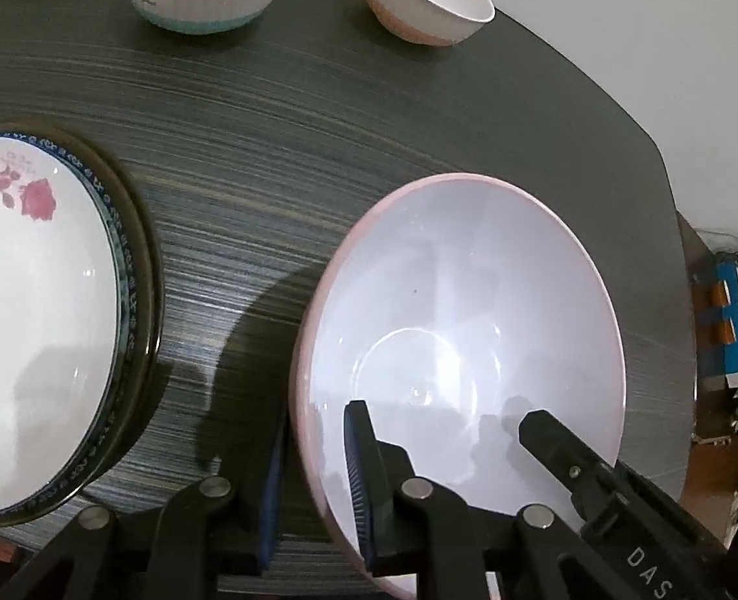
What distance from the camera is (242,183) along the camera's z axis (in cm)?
19.0

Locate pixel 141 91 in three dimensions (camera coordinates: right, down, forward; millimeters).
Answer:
(-124, -118, 174)

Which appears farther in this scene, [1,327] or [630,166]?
[630,166]

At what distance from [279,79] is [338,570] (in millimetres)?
283

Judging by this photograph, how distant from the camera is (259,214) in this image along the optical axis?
19.1 cm

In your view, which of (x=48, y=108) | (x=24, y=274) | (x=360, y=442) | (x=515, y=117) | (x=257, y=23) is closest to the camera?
(x=360, y=442)

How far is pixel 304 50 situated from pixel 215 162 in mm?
112

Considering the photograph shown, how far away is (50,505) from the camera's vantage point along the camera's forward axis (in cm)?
9.7

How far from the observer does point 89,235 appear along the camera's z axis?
0.12 m

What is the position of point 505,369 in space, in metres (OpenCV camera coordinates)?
(0.066, 0.033, 0.183)

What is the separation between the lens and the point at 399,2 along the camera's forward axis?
0.22m

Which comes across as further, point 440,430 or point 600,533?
point 440,430

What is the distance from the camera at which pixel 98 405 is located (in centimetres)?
11.3

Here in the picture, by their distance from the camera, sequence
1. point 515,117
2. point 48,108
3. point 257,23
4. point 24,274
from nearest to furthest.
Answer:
point 24,274
point 48,108
point 257,23
point 515,117

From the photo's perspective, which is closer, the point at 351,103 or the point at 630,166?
the point at 351,103

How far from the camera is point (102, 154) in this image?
13.9 centimetres

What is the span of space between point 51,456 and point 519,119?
0.40 meters

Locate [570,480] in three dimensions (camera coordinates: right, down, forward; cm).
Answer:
(8.4, 7.2, 13.5)

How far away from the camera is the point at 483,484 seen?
17.0 cm

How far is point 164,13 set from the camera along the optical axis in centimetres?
15.0

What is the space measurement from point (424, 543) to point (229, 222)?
0.542 ft

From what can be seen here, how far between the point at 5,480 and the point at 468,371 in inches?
8.30

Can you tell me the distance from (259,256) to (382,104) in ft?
0.46
